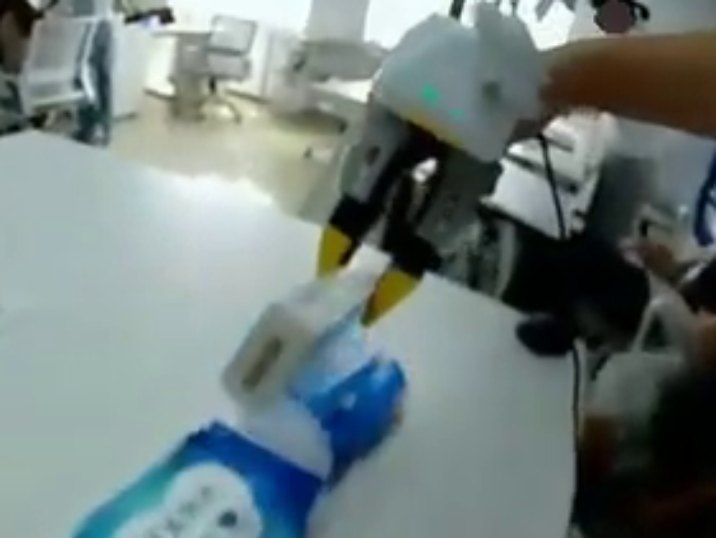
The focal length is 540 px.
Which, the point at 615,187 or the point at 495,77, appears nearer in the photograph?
the point at 495,77

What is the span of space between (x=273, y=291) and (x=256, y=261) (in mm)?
79

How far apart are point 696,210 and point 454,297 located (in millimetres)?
3742

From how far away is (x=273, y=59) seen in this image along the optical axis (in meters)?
4.447

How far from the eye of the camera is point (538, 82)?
23.9 centimetres

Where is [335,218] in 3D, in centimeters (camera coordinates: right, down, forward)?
(-1.4, -3.2, 33.3)

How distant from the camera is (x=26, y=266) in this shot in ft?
1.851

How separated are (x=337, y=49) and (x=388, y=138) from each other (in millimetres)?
4406

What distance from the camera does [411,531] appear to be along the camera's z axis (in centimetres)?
38.5

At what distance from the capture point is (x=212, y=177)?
3006mm

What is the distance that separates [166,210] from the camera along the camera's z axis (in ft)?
2.571

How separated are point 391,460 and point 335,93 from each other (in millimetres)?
2090

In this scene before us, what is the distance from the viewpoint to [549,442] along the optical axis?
1.714 ft

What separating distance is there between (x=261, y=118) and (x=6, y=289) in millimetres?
4180

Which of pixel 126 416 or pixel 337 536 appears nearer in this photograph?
pixel 337 536

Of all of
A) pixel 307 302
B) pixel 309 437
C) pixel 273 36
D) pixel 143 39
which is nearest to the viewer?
pixel 307 302

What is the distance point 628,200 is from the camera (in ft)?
7.165

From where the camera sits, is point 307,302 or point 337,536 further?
point 337,536

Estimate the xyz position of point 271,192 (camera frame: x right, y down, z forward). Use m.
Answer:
(-0.481, -0.434, 2.983)

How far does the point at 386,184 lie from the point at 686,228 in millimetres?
3968

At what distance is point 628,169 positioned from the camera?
2.129 metres

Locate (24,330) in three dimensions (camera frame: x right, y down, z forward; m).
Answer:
(-0.338, 0.058, 0.467)

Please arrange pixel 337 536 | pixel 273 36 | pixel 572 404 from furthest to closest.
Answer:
pixel 273 36, pixel 572 404, pixel 337 536
